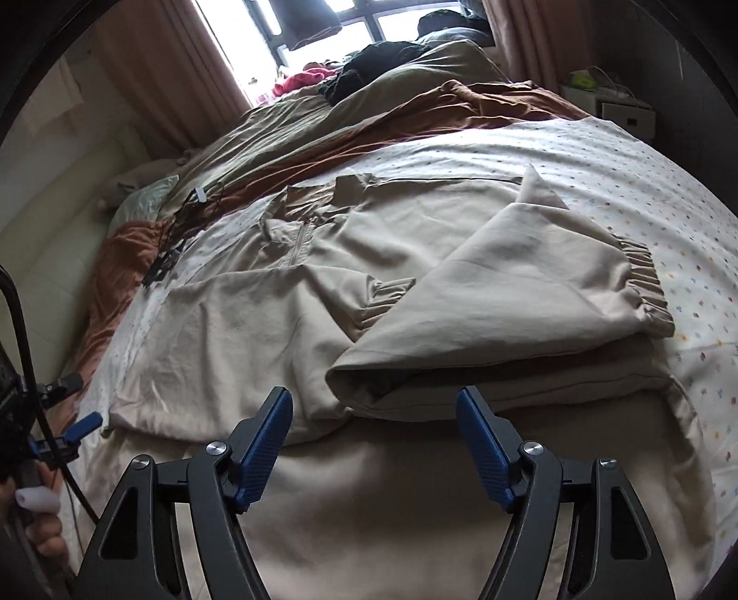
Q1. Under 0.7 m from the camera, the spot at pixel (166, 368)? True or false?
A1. true

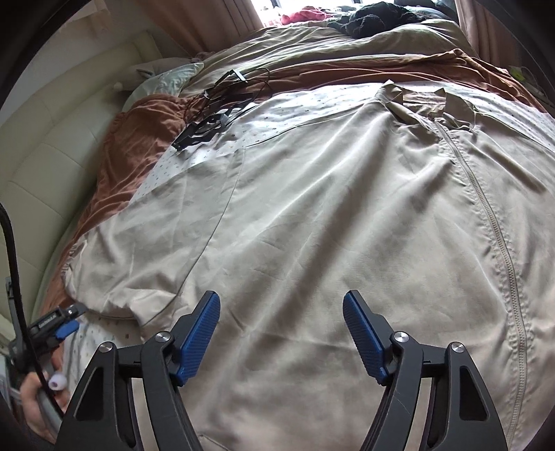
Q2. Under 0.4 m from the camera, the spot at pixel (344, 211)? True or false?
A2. true

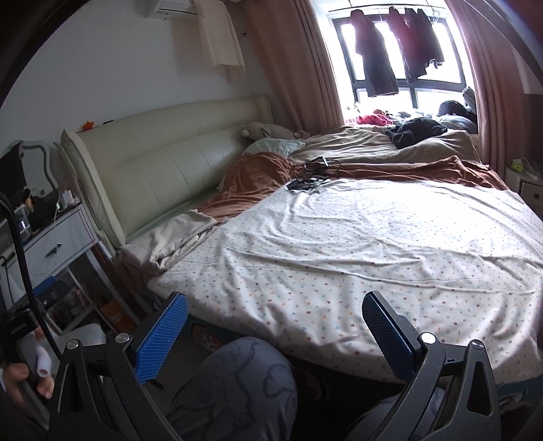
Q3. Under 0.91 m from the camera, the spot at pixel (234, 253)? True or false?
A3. true

